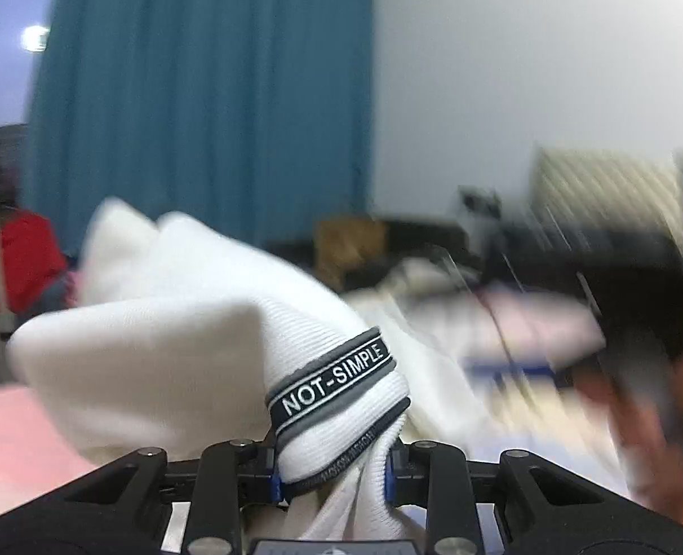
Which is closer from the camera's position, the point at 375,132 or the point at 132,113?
the point at 132,113

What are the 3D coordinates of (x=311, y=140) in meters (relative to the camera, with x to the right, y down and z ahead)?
(-0.132, -0.632, 1.846)

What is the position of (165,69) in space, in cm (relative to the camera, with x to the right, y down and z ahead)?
(-67.7, -82.9, 138.7)

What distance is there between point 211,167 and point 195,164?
0.066m

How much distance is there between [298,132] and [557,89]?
1.145 meters

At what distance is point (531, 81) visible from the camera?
4.965 feet

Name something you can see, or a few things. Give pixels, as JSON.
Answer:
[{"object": "white cloth", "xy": [150, 360]}, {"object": "dark band reading NOT-SIMPLE", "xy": [330, 383]}]

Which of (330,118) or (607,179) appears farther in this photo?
(330,118)

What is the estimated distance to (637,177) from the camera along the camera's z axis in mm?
1191

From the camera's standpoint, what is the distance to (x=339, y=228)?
5.663 ft

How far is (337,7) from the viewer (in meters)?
1.821

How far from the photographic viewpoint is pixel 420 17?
6.082ft

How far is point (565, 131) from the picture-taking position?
1443 millimetres

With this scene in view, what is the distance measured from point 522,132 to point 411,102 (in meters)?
0.622

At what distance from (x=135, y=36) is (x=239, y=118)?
22.56 inches

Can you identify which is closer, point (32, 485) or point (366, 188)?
point (32, 485)

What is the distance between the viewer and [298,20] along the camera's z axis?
1699 millimetres

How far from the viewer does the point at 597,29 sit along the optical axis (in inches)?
48.96
